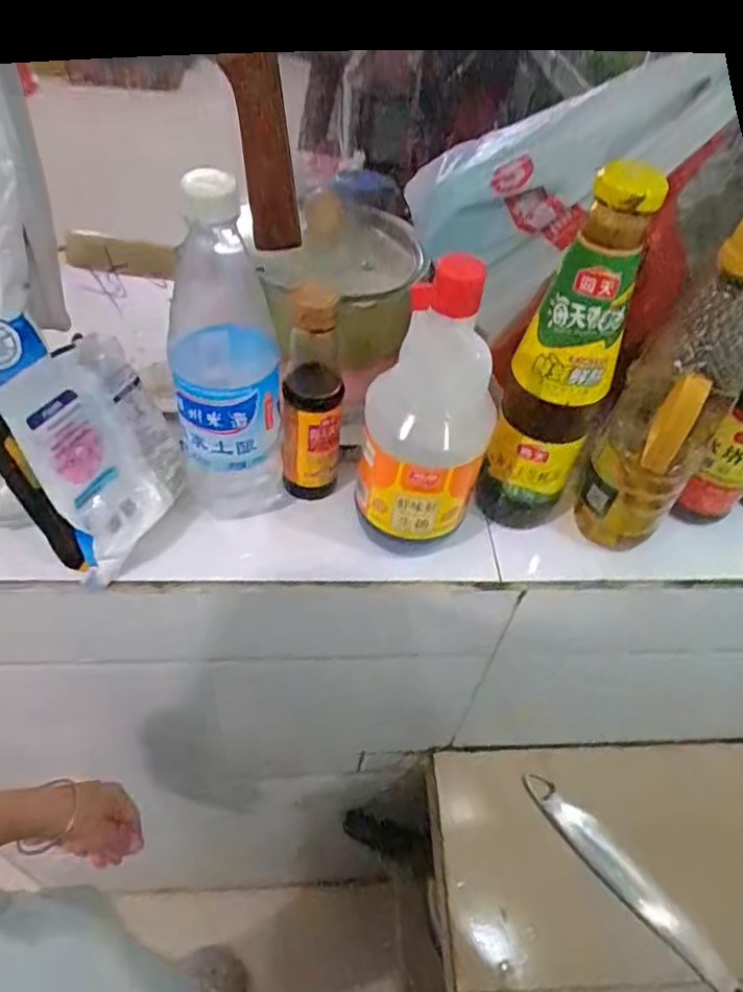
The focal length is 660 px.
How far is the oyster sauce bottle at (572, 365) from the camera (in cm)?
45.6
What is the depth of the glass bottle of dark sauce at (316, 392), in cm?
51.1
